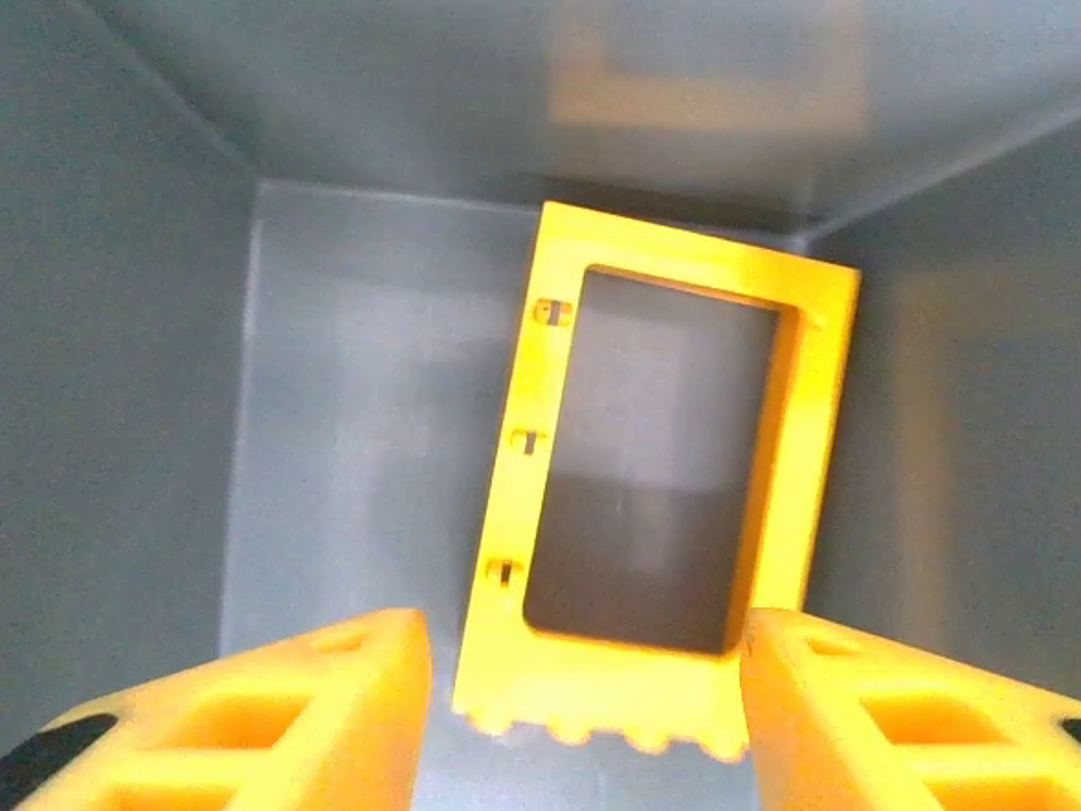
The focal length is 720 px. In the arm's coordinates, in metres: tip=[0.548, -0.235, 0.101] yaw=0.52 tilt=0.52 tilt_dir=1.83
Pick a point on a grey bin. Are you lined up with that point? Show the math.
Grey bin: pixel (347, 413)
Going straight down, the gripper lands at: (539, 549)
Offset right in the picture ≈ -0.042 m
Offset up in the picture ≈ 0.031 m
Picture right, in the arm's axes = (cos(yaw), sin(yaw)) = (cos(0.52), sin(0.52)) = (0.868, 0.497)
Picture up, in the arm's axes = (-sin(yaw), cos(yaw)) = (-0.497, 0.868)
Move = offset right × picture right + offset up × picture up = -0.042 × (0.868, 0.497) + 0.031 × (-0.497, 0.868) = (-0.052, 0.006) m
Goal = tip + move = (0.548, -0.235) + (-0.052, 0.006) = (0.496, -0.229) m
Length of the move = √((-0.052)² + 0.006²) = 0.052 m
Lined up (within 0.02 m)? 0.052 ≥ 0.02, so no
